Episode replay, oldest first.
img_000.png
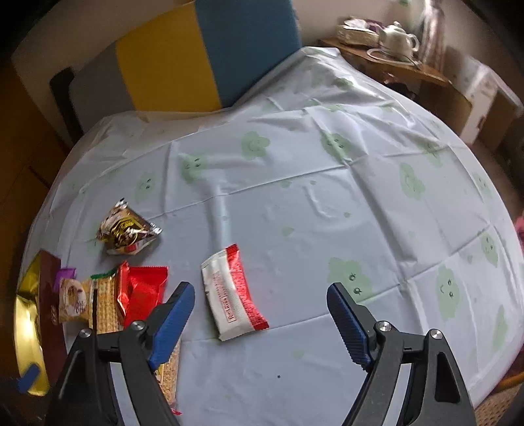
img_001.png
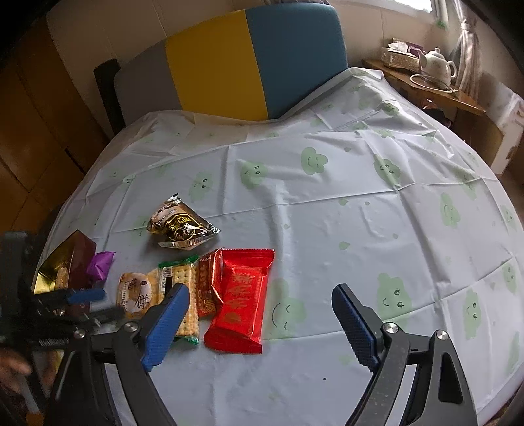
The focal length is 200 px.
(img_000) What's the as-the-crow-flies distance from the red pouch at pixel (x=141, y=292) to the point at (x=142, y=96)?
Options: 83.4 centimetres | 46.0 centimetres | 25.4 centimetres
83.4 centimetres
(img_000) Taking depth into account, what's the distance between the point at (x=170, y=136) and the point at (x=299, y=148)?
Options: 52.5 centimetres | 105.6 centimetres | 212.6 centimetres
52.5 centimetres
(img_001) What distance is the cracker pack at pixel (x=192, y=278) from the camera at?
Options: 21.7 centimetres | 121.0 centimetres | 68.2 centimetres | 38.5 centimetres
21.7 centimetres
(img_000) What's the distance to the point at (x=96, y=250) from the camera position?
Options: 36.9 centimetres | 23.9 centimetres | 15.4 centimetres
23.9 centimetres
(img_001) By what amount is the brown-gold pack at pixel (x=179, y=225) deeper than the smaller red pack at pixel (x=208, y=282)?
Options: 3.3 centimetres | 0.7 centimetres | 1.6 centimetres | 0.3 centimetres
3.3 centimetres
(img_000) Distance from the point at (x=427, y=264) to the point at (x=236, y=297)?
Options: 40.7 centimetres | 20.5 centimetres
20.5 centimetres
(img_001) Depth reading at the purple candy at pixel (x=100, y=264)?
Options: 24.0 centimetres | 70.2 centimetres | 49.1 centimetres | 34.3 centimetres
24.0 centimetres
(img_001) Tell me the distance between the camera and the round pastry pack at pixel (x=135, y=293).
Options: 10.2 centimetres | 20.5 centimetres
20.5 centimetres
